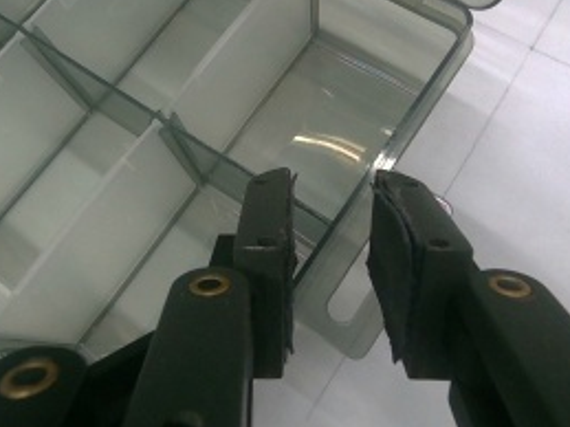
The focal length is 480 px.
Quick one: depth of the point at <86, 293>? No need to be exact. around 13 cm
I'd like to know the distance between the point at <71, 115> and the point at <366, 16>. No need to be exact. around 10 cm
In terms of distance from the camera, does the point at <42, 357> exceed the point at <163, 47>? no
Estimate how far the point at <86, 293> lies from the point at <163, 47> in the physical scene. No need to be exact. around 9 cm
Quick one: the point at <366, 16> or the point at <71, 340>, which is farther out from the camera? the point at <366, 16>
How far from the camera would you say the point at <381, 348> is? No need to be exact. around 13 cm
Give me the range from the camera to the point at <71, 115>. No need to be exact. around 15 cm
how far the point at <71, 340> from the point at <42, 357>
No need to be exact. around 8 cm
